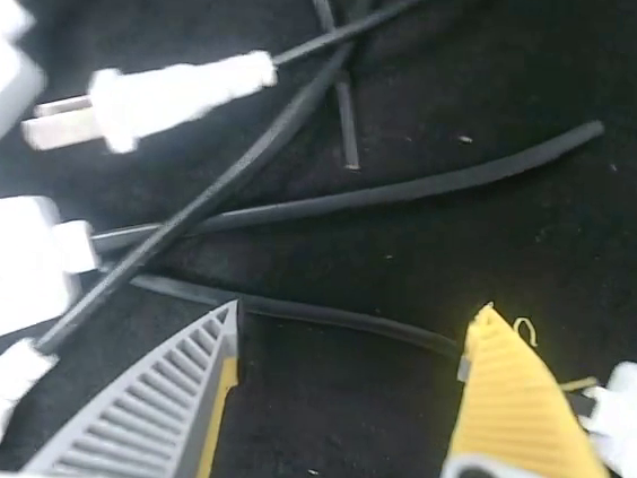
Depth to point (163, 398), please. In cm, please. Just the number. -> 9.2
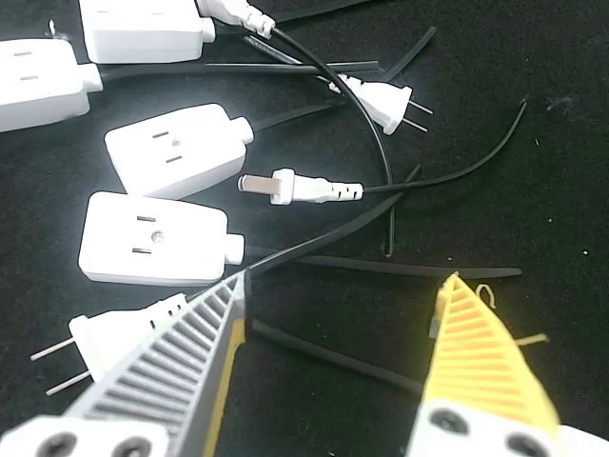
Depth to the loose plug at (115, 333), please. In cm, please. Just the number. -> 14.9
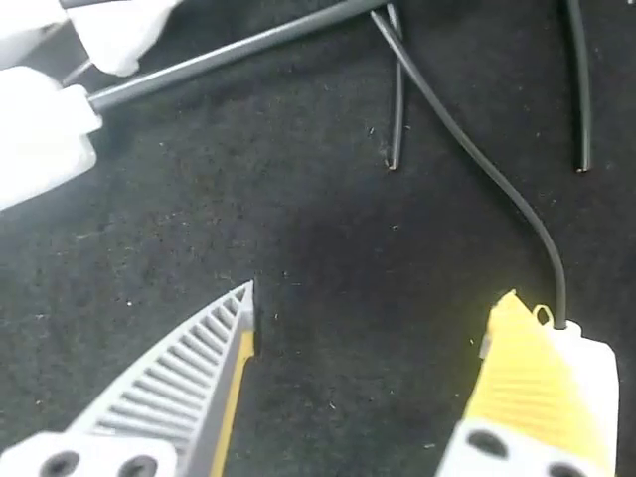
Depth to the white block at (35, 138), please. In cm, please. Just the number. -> 11.6
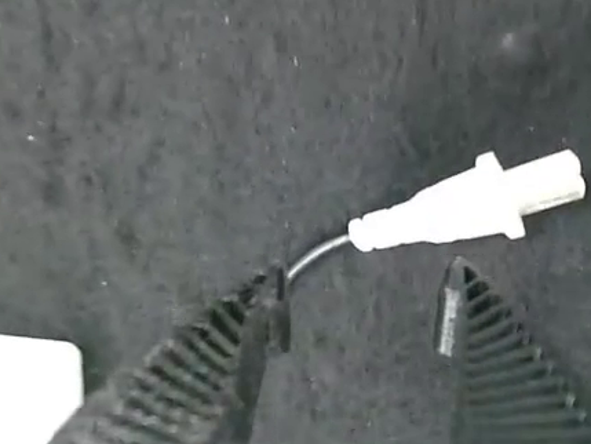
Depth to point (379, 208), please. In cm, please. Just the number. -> 15.5
